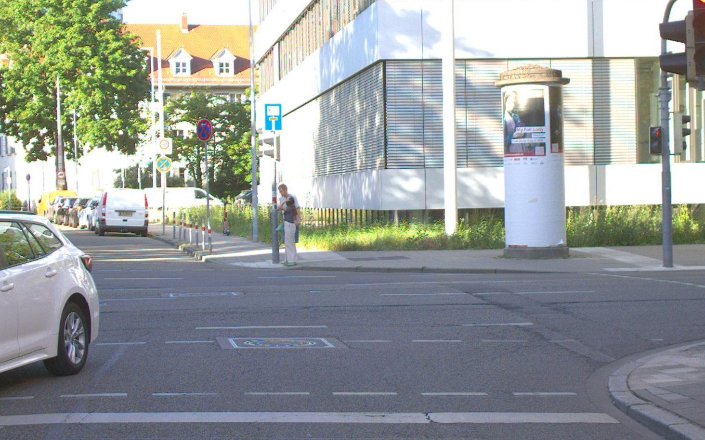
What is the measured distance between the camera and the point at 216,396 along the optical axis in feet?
41.3

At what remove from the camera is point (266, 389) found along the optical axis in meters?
13.0

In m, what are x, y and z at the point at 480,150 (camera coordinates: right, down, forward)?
(3.67, -1.99, 47.41)

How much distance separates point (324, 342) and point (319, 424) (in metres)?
5.62

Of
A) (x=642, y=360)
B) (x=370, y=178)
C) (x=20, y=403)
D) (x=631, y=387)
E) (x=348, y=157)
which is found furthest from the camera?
(x=348, y=157)

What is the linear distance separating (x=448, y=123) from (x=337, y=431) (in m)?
36.8

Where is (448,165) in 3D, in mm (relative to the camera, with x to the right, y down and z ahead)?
(2734, -1546, 47281)

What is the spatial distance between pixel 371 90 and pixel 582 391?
40011 mm

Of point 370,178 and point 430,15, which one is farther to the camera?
point 370,178

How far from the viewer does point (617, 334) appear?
58.4 feet

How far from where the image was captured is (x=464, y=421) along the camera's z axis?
1145 centimetres

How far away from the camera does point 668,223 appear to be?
41168mm

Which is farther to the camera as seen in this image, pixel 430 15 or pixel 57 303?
pixel 430 15

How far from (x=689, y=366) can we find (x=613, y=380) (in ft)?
3.54

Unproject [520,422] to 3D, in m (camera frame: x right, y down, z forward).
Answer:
(1.15, 1.39, 11.36)

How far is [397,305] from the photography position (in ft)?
72.4

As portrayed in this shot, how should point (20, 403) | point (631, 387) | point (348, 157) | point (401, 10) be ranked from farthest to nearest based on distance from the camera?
point (348, 157) → point (401, 10) → point (631, 387) → point (20, 403)

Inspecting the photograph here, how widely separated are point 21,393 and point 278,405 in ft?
7.20

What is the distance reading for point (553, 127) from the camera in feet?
119

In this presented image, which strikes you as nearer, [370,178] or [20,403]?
[20,403]

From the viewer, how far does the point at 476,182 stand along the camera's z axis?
47.2 metres

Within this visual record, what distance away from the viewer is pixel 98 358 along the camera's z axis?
14.1 m

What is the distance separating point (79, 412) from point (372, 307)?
10262 millimetres
